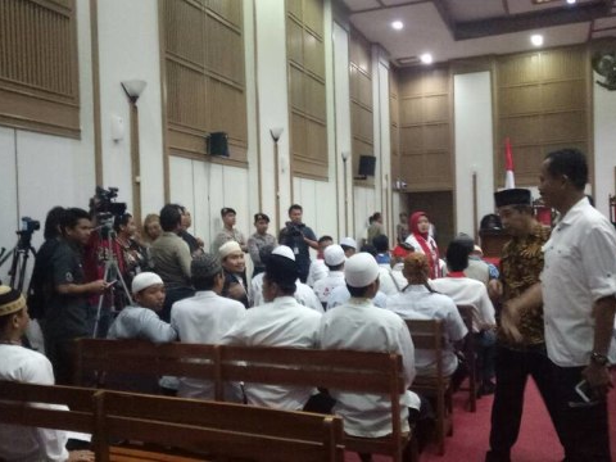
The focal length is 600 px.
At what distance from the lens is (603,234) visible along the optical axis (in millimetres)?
2118

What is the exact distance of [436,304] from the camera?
3.55 m

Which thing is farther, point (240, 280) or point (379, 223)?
point (379, 223)

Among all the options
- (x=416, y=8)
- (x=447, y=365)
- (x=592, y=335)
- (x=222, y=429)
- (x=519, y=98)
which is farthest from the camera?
(x=519, y=98)

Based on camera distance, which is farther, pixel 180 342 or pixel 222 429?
pixel 180 342

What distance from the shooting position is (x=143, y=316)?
107 inches

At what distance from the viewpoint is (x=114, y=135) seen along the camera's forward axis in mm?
5451

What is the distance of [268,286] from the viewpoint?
2798 mm

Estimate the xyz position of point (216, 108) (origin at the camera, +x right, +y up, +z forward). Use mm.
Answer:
(-1127, 1503, 7292)

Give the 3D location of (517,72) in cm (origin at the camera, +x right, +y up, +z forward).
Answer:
(475, 359, 1376)

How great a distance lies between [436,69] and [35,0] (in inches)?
445

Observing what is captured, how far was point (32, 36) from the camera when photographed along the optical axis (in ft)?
15.2

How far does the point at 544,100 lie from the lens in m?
13.5

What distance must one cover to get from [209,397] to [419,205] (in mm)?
12881

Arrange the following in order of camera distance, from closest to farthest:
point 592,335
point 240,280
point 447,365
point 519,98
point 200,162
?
1. point 592,335
2. point 447,365
3. point 240,280
4. point 200,162
5. point 519,98

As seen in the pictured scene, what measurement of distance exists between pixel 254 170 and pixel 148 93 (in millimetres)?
2350

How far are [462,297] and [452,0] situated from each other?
9.00m

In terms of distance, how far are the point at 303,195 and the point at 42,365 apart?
7.62m

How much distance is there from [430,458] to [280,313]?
1.33m

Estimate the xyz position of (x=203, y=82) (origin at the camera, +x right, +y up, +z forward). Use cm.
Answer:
(-123, 175, 700)

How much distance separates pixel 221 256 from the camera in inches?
160

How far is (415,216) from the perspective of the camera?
277 inches

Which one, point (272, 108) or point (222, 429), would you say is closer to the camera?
point (222, 429)
